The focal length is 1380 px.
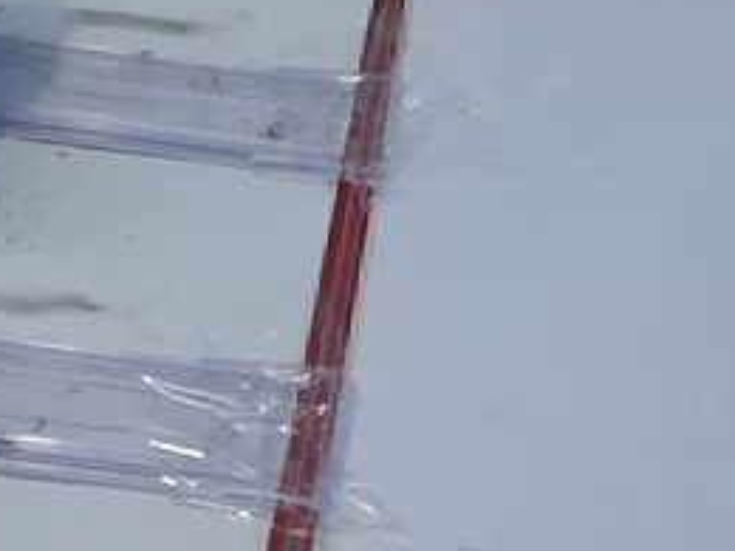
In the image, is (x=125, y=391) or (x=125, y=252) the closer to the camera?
(x=125, y=391)

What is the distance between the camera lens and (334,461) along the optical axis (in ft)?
1.09

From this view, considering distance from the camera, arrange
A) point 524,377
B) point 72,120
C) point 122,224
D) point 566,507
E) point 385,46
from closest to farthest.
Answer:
point 566,507
point 524,377
point 122,224
point 72,120
point 385,46

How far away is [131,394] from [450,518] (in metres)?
0.09

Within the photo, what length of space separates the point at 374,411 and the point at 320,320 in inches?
1.23

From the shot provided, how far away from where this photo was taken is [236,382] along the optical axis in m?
0.34

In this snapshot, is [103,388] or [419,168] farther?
[419,168]

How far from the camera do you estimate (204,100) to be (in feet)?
1.34

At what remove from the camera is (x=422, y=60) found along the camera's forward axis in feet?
1.39

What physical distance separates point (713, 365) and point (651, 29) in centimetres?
12.9

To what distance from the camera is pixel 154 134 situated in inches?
15.65

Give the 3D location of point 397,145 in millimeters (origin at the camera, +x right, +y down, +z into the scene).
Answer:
(9, -37, 400)

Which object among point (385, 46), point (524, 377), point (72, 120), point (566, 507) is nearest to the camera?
point (566, 507)

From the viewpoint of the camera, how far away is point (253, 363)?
34.8 centimetres

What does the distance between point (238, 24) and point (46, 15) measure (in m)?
0.06

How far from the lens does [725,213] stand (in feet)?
1.28

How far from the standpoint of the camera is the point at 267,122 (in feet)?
1.32

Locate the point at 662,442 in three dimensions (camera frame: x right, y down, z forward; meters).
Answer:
(0.073, 0.041, 0.339)

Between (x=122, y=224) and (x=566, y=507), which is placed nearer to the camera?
(x=566, y=507)

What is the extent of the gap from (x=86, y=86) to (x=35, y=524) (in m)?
0.14

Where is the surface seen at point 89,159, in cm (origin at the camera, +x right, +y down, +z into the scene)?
(-7.8, -3.2, 39.1)

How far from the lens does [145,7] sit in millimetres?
432

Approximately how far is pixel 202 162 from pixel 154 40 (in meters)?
0.05
